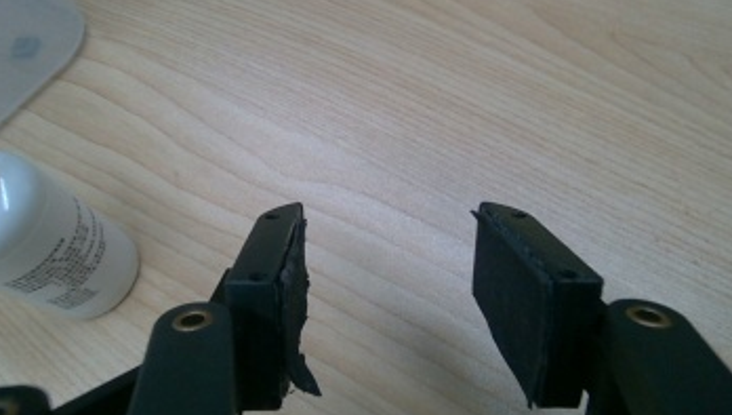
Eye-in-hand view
distance from camera to the point at <592, 104>?
1. 9.8 cm 2. 16.3 cm
Answer:
2. 16.3 cm
Could you estimate how far the point at <455, 319> is from the camera?
1. 13.2 cm 2. 35.7 cm 3. 8.1 cm 4. 21.7 cm
Answer:
1. 13.2 cm
I want the one farther from the camera, the point at <341, 287> or the point at <32, 272>.
1. the point at <341, 287> 2. the point at <32, 272>
Answer:
1. the point at <341, 287>
Distance between the point at <32, 272> and the point at <629, 222> please
1. 24.8 cm 2. 16.6 cm 3. 11.2 cm 4. 7.5 cm
Answer:
2. 16.6 cm
What's the z-distance of the point at <714, 30> from the camera?
1. 33.1 cm 2. 62.9 cm 3. 119.4 cm 4. 17.4 cm
Answer:
4. 17.4 cm
